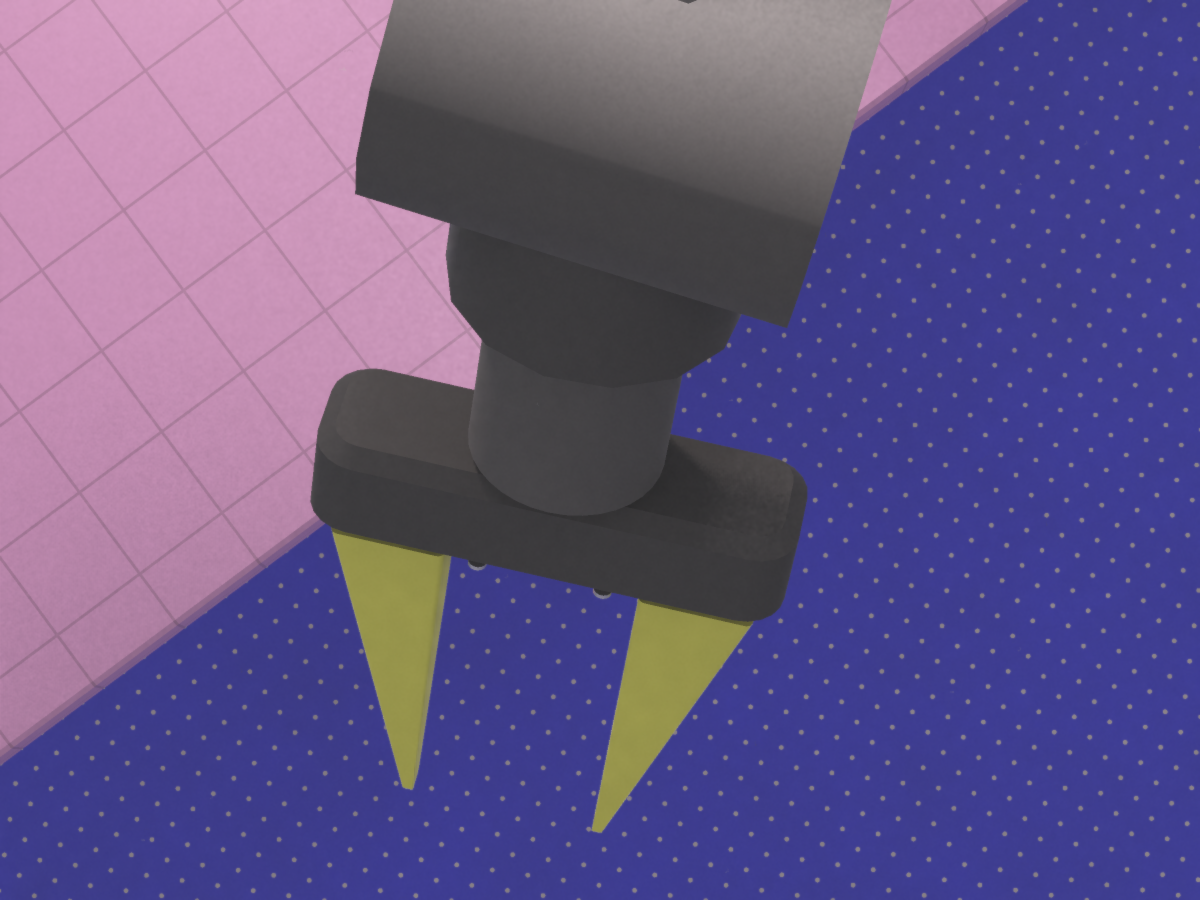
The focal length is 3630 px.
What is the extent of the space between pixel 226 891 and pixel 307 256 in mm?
719

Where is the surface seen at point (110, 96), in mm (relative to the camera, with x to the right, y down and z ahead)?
(-192, -139, 1429)

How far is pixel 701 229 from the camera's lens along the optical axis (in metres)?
0.822

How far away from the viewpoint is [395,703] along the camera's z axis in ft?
3.344

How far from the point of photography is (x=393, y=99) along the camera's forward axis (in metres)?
0.817

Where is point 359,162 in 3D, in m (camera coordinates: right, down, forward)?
(-0.055, -0.066, 0.834)

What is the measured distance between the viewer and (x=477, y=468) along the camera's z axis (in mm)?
940

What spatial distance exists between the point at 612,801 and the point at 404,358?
41.8 cm

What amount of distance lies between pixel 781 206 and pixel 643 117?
37 millimetres

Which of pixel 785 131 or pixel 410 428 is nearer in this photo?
pixel 785 131

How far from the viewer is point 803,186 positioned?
81.1 cm

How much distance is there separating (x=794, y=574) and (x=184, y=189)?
726 mm

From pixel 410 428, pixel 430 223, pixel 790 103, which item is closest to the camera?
pixel 790 103

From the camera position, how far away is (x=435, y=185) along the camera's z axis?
0.833m

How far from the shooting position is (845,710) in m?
2.068

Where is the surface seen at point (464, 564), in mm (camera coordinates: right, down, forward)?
(-77, 65, 2074)

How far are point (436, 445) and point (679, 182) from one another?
6.07 inches

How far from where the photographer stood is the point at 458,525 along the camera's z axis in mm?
947

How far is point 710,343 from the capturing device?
0.887m

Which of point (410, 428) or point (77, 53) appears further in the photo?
point (77, 53)

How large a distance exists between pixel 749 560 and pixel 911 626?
114.7 centimetres

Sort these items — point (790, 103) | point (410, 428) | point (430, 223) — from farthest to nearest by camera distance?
point (430, 223) > point (410, 428) > point (790, 103)

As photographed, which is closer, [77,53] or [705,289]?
[705,289]
